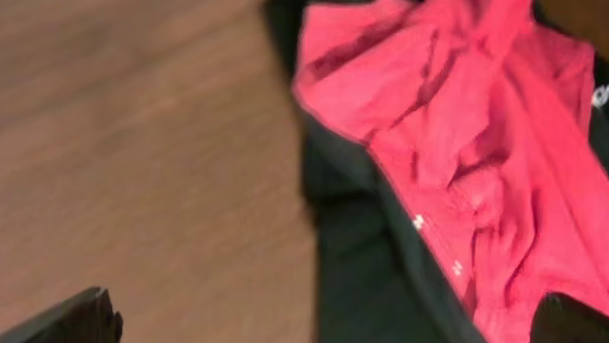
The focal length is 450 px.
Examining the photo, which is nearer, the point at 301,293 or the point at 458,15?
the point at 458,15

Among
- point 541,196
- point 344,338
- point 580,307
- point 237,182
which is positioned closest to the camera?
point 580,307

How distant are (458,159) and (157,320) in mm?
235

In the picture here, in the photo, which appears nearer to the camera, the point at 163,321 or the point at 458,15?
the point at 458,15

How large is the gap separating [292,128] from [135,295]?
16.3cm

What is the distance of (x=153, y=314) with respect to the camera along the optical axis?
32.3 cm

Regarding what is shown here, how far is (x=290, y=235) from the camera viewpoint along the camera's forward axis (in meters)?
0.331

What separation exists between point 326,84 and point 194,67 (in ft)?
0.380

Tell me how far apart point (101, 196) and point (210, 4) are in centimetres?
17.0

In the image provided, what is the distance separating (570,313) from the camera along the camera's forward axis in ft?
0.269

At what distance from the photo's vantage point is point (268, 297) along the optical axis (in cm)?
32.4

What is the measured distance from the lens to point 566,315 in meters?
0.083

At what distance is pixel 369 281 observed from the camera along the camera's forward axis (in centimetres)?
31.8

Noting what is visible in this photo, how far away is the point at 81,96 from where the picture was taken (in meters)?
0.350

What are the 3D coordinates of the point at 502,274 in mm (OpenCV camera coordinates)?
(130, 67, 291)

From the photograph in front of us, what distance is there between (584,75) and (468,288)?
0.180m

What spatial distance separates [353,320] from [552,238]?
14.3cm

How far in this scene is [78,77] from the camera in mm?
352

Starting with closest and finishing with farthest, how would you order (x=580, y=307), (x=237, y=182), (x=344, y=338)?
(x=580, y=307) → (x=344, y=338) → (x=237, y=182)

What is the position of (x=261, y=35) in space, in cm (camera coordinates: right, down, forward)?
(-3.4, -10.9, 35.6)

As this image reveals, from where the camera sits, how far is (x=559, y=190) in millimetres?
286

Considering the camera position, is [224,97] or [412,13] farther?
[224,97]

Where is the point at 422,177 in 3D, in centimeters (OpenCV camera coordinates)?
(7.8, 0.3, 29.5)
